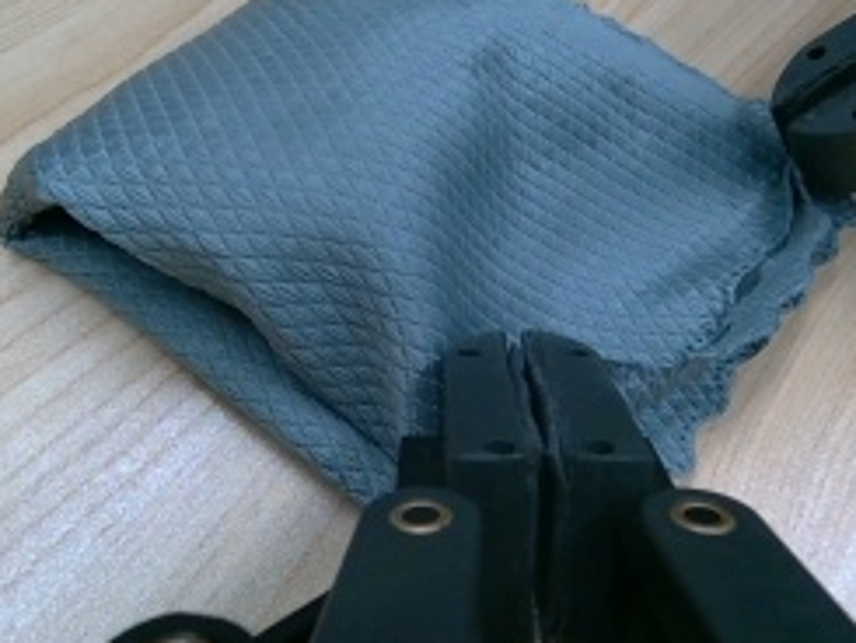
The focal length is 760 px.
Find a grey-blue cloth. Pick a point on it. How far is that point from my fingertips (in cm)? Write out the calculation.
Where the fingertips would meet: pixel (505, 404), depth ≈ 11.4 cm
Grey-blue cloth: pixel (417, 165), depth ≈ 10.1 cm
Forward = object depth - fingertip depth = 10.1 - 11.4 = -1.3 cm
Right of the fingertips ≈ -1.3 cm
Down from the fingertips ≈ -3.2 cm
Straight-line distance = √(forward² + right² + down²) = √((-1.3)² + (-1.3)² + (-3.2)²) = 3.7 cm
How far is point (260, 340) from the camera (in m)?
0.104
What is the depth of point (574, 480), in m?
0.075
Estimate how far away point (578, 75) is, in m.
0.128
